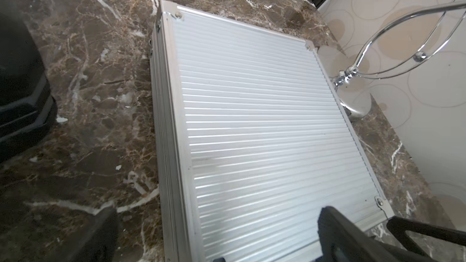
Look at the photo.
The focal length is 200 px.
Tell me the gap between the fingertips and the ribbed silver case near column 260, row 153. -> 7.0 centimetres in a straight line.
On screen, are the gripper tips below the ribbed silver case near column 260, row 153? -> Yes.
